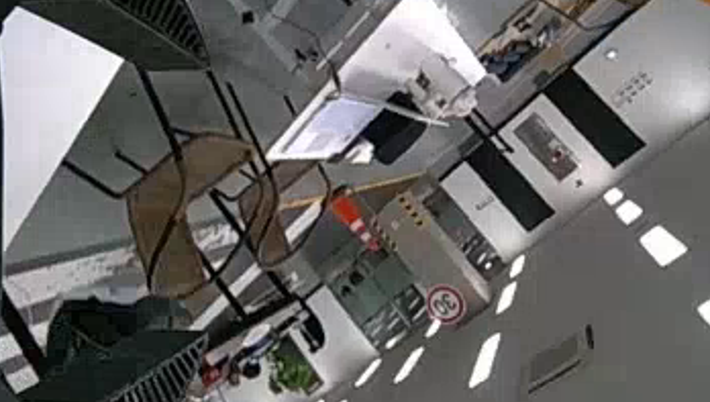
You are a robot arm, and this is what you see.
(1) Between the surface at (180,107) and the surface at (708,260), what's closest to the camera?
Solution: Depth-wise, of the surface at (180,107) and the surface at (708,260), the nearer is the surface at (180,107).
(2) Is it the case that the surface at (64,56) is closer to the camera than the surface at (466,88)? Return a boolean.
Solution: True
(3) Estimate the camera's range to the surface at (435,62).
Solution: Looking through the camera, the surface at (435,62) is about 141 centimeters away.
